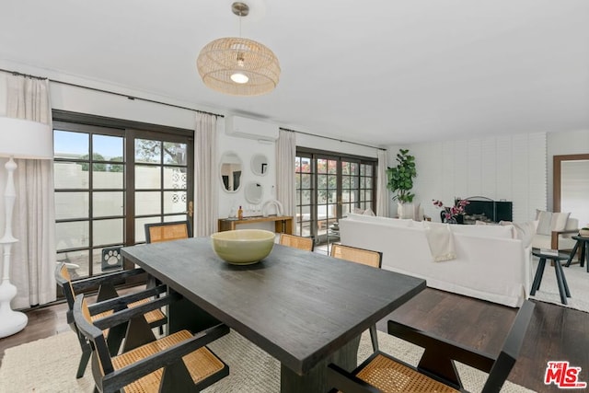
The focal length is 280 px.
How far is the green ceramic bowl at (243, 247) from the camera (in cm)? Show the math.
Endpoints: (211, 242), (275, 242)
Actual size ≈ 36.4 cm
Size in pixels = 275 - 211 = 64 px
Depth = focal length · actual size / size in pixels = 280 · 36.4 / 64 = 159.2 cm
